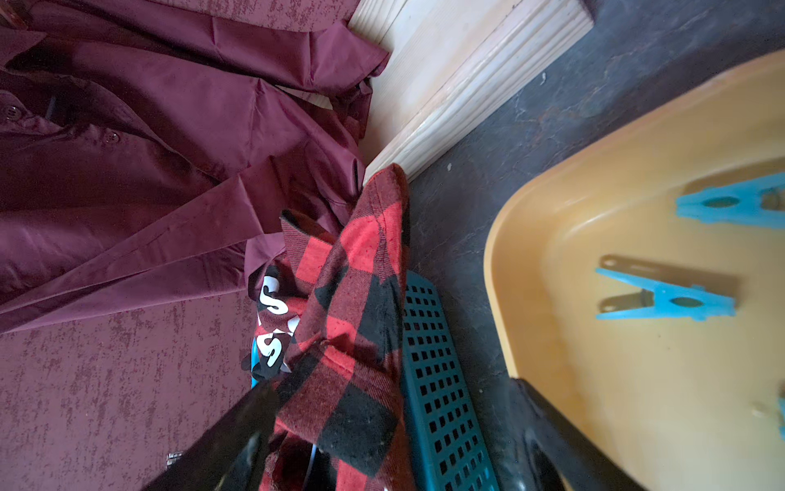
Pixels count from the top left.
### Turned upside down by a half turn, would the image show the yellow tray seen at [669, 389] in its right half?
No

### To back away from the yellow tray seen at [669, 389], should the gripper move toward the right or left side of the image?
Left

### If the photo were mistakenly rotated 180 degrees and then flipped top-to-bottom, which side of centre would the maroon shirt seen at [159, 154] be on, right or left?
Right

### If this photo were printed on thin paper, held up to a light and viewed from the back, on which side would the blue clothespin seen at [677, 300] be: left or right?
Left

